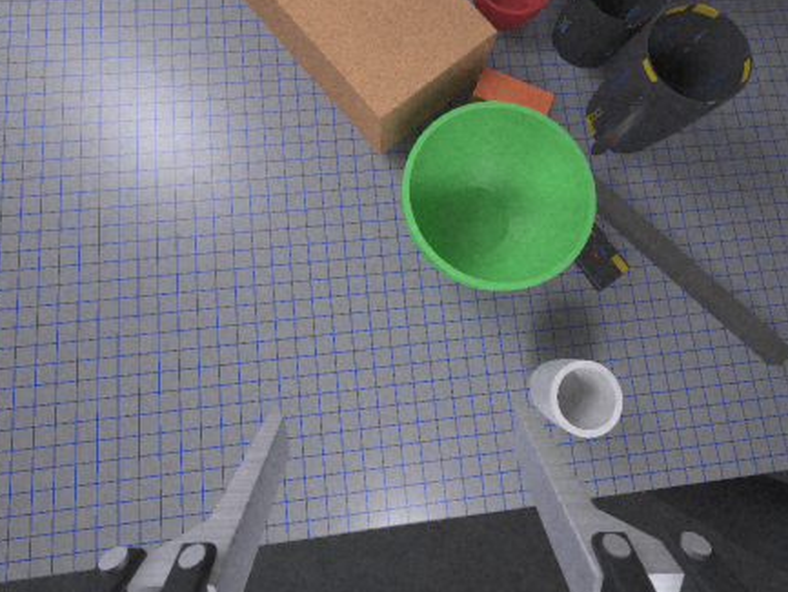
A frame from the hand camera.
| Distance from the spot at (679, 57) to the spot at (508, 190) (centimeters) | 18 centimetres |
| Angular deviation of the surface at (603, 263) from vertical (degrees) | 90° |
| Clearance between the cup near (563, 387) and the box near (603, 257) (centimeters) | 7 centimetres |
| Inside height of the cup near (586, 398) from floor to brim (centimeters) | 4 centimetres |
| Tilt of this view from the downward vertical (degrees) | 6° |
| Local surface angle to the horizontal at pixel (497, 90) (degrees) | 0° |
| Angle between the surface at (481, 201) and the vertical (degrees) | 90° |
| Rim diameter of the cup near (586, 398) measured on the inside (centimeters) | 4 centimetres |
